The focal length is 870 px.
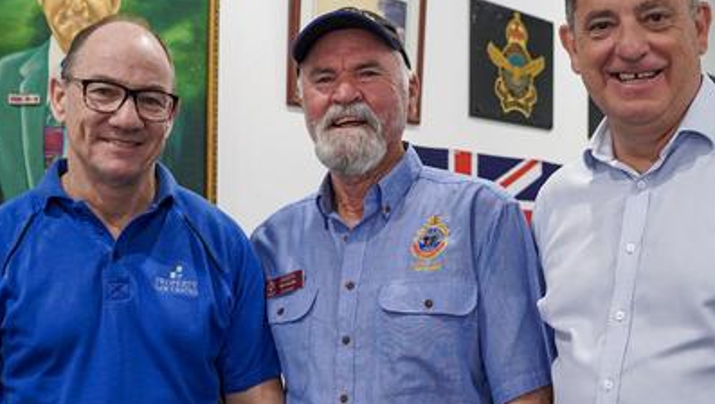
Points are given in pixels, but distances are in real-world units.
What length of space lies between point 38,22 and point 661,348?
71.5 inches

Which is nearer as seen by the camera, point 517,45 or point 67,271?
point 67,271

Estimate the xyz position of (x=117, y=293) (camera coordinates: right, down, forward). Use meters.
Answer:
(-0.42, 0.16, 1.54)

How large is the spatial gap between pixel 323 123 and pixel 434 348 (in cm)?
48

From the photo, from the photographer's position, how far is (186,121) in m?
2.63

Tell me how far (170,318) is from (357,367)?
13.7 inches

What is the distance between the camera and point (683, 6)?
4.60 feet

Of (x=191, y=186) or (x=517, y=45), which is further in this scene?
(x=517, y=45)

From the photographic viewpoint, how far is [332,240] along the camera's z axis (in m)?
1.66

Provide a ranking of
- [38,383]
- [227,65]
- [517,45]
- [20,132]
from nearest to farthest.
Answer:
[38,383], [20,132], [227,65], [517,45]

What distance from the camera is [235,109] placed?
111 inches

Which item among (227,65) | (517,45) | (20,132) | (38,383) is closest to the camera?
(38,383)

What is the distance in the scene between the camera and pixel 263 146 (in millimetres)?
2908

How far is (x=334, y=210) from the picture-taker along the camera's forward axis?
1705 mm

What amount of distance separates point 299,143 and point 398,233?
1469 millimetres

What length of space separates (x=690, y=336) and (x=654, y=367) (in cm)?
7

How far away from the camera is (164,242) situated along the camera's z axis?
1.64m

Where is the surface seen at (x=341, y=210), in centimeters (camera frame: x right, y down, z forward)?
(-3, 2, 170)

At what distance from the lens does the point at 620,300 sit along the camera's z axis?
135 centimetres

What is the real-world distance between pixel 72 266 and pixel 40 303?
3.4 inches

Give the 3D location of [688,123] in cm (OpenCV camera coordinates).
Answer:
(53, -12, 137)

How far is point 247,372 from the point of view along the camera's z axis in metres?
1.67
